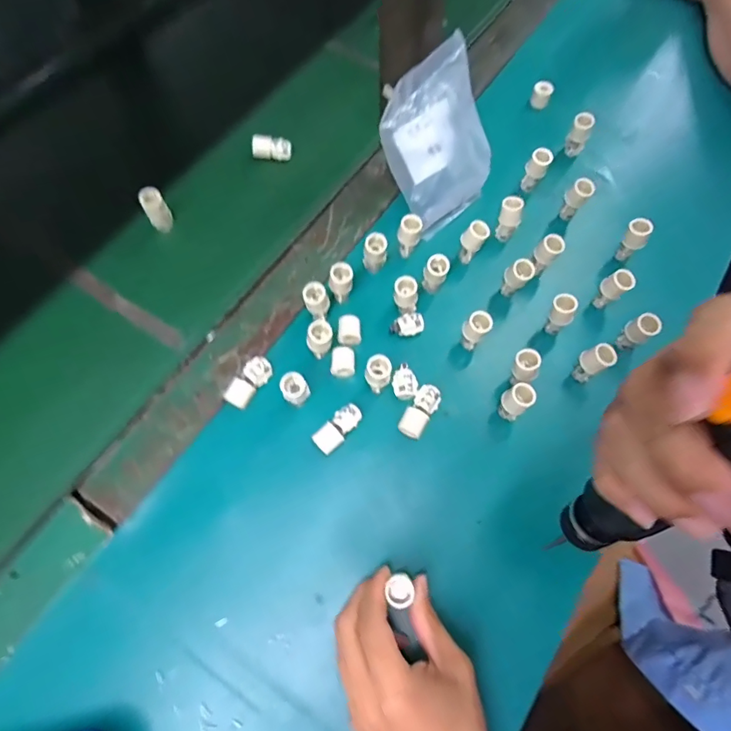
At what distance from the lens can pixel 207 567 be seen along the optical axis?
0.344 m

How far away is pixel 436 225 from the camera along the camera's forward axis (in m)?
0.462

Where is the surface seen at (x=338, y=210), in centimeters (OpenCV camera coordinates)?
(-2.7, -15.6, 47.2)

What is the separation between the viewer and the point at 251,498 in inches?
14.18

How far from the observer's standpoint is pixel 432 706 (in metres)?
0.262

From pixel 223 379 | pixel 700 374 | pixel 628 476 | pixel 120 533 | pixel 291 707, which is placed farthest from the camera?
pixel 223 379

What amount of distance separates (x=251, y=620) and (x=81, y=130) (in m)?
0.658

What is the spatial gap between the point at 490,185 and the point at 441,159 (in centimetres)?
10.1

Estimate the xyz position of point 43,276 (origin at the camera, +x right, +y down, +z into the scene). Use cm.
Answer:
(-41.8, -11.6, 61.2)

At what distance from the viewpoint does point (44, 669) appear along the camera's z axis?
1.048ft

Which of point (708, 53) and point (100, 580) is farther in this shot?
point (708, 53)

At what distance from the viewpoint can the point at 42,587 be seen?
34.0 cm

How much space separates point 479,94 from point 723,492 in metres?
0.536

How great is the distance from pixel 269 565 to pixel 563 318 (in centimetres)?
30.6

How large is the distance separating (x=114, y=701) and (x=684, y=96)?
2.603ft

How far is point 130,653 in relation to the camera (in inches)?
12.78

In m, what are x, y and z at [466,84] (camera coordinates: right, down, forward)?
(0.092, -0.256, 0.430)

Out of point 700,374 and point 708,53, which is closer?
point 700,374

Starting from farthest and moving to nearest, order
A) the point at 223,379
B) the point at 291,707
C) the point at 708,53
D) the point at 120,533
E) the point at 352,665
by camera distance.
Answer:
the point at 708,53
the point at 223,379
the point at 120,533
the point at 291,707
the point at 352,665

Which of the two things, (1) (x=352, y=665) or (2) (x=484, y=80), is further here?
(2) (x=484, y=80)

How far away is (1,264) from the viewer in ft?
1.866

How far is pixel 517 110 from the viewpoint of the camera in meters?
0.530

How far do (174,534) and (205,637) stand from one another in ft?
0.244
